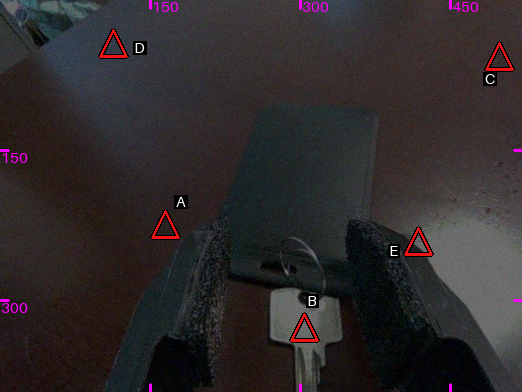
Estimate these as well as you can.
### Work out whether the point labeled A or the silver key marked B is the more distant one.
point labeled A

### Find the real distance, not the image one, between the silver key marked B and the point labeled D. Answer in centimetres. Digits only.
29

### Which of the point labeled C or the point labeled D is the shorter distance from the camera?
point labeled C

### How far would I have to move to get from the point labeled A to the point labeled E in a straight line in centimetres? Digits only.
11

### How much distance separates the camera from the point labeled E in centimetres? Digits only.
13

